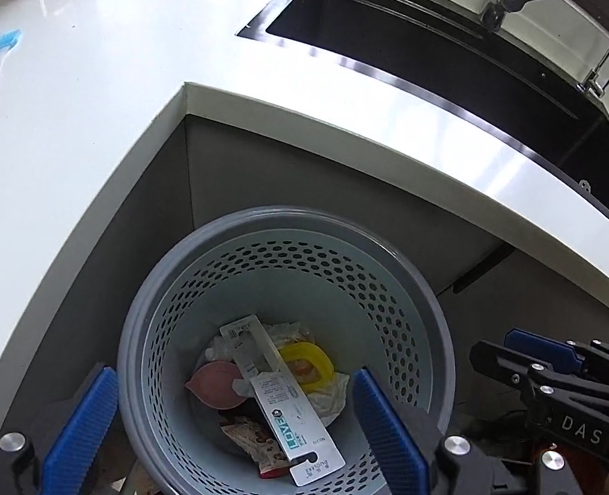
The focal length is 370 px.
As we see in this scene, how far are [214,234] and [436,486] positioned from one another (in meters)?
0.243

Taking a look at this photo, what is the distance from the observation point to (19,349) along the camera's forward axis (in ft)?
0.529

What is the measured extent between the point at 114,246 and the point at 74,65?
186 millimetres

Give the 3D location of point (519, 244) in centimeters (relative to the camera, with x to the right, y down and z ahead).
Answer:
(20.9, -0.6, 31.0)

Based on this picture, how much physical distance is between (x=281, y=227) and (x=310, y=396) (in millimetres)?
235

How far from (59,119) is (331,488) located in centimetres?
38.9

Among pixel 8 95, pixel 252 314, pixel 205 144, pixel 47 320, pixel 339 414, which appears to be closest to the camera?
pixel 47 320

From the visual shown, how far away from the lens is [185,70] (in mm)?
281

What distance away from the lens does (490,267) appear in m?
0.375

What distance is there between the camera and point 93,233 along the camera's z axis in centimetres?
21.8

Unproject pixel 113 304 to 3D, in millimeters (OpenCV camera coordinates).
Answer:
(-171, 50, 297)

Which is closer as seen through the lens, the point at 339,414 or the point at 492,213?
the point at 492,213

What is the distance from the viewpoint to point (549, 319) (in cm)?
41.2

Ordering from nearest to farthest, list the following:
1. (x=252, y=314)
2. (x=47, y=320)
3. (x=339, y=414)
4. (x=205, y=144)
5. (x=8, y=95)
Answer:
(x=47, y=320), (x=8, y=95), (x=205, y=144), (x=339, y=414), (x=252, y=314)

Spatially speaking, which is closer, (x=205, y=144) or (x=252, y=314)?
(x=205, y=144)

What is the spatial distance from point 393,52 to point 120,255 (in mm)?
625

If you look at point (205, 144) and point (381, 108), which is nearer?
point (381, 108)

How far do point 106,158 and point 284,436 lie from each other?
0.982 feet

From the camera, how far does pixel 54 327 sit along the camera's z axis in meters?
0.201

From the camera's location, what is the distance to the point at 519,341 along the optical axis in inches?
8.33

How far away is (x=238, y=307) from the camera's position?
426mm

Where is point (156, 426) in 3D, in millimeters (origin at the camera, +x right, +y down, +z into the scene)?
(-105, 132, 230)

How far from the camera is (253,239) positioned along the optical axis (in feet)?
1.035
